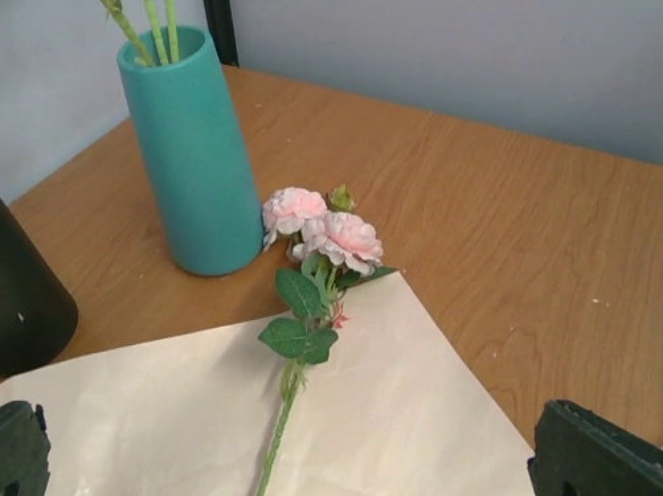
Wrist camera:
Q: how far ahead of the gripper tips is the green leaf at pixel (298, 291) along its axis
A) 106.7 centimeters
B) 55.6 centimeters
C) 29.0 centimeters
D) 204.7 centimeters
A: C
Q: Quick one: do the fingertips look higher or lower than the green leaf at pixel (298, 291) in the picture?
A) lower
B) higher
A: A
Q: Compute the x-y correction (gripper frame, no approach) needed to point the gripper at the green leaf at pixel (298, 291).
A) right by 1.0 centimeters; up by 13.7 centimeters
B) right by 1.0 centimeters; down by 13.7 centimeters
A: B
